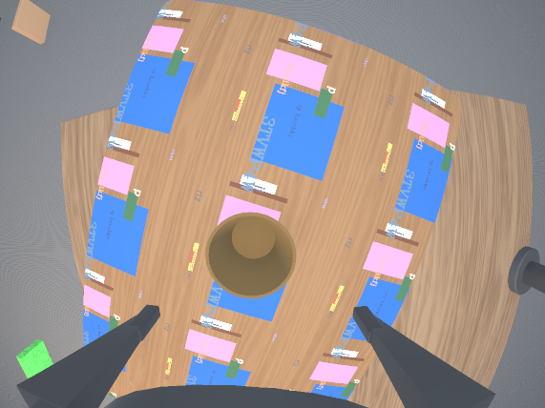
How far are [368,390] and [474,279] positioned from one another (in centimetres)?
24.8

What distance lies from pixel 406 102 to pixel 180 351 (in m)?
0.456

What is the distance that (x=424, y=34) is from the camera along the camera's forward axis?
1.116m

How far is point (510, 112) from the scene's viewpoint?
0.999 ft

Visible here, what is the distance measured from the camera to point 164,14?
0.273 meters

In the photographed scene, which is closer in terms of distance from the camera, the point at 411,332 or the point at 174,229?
the point at 174,229

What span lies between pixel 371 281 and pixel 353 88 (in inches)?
9.65

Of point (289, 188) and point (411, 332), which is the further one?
point (411, 332)

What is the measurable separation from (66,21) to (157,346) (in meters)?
1.879

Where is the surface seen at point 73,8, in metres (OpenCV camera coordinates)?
(-1.237, -1.248, 1.007)

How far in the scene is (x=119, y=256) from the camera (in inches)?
12.00

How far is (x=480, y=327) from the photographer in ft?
1.124

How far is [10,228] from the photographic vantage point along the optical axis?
3.723 feet

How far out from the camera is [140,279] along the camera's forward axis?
309mm

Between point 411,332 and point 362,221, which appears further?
point 411,332

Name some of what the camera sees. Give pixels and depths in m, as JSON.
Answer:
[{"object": "cup", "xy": [250, 255], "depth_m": 0.306}]

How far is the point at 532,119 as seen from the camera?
1.188 metres

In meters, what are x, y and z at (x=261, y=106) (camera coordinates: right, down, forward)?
(-0.013, -0.113, 0.293)
